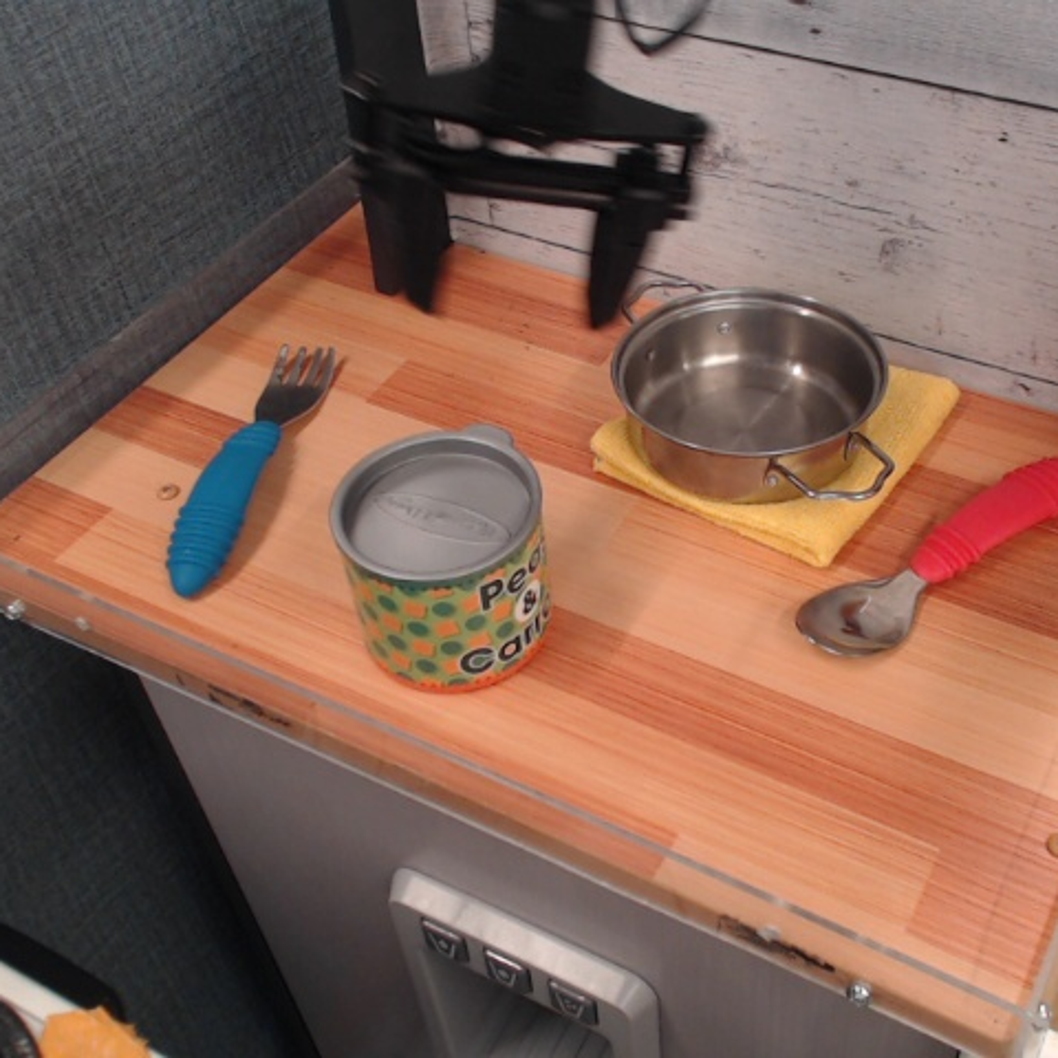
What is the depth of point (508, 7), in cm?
34.8
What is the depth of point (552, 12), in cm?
35.0
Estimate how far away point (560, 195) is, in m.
0.40
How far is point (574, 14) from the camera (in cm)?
35.1
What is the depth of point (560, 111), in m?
0.37
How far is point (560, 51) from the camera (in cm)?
35.8
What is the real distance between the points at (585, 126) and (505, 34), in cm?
3.5
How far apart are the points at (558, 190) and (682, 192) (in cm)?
3.7
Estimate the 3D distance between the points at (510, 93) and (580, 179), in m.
0.04
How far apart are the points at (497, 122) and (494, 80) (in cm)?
1.2
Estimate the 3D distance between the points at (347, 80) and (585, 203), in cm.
7.5
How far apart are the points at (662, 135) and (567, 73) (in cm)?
3.4
